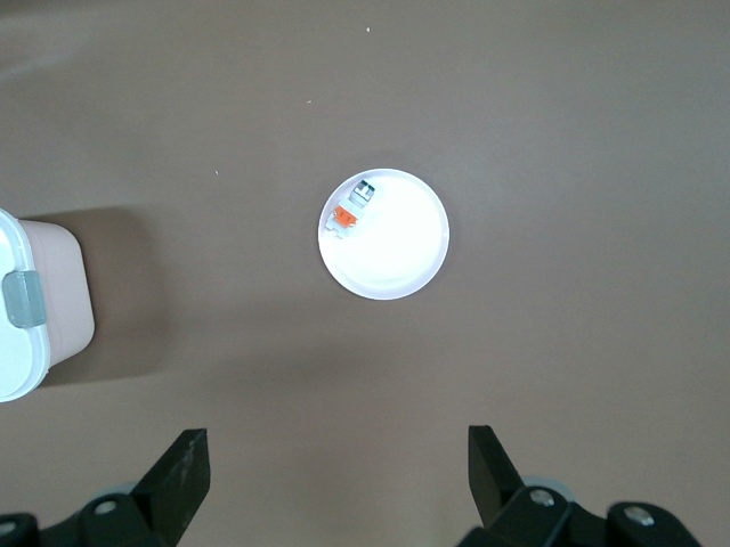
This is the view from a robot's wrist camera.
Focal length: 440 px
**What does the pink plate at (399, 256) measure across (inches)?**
7 inches

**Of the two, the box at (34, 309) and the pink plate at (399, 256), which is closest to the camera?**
the box

